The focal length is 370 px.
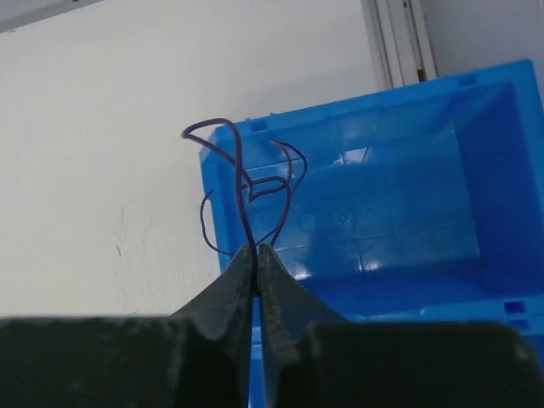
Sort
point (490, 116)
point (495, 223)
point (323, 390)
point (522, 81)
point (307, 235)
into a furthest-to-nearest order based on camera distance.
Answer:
point (307, 235) → point (495, 223) → point (490, 116) → point (522, 81) → point (323, 390)

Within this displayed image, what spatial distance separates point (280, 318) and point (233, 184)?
26.7 cm

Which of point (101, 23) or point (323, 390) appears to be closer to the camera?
point (323, 390)

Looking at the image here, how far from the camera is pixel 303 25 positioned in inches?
14.84

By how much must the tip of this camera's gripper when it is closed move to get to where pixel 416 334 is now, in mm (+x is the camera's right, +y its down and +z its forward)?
(21, -6, -117)

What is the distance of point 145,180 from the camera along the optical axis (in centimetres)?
39.1

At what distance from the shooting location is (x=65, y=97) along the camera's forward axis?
1.358 ft

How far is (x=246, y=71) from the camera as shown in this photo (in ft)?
1.255

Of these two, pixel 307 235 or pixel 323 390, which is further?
pixel 307 235

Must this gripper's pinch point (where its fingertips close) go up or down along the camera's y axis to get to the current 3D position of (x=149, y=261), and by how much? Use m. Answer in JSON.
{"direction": "down", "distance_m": 0.043}

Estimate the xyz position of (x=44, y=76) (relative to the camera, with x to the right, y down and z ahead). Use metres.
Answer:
(-0.271, -0.152, 0.421)

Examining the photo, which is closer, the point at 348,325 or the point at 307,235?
the point at 348,325

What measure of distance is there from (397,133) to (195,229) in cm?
21.5

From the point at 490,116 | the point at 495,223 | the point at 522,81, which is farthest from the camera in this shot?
the point at 495,223

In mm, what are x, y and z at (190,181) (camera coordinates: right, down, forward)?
(-87, -24, 383)

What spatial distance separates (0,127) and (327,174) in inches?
15.46

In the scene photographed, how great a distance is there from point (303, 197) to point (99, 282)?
0.788 ft

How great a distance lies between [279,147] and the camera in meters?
0.301

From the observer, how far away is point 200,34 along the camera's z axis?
39.4 centimetres

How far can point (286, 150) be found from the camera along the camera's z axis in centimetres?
31.3

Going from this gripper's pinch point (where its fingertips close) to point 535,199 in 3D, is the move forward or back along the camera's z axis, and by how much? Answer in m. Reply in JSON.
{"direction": "forward", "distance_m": 0.079}

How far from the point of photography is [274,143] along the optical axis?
28.3 cm

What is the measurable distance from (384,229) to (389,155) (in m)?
0.068

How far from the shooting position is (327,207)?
13.87 inches

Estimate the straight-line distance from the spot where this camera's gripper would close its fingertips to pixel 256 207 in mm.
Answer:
213

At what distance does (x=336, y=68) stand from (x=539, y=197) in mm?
218

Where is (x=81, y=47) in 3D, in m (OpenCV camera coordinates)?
(-0.224, -0.183, 0.415)
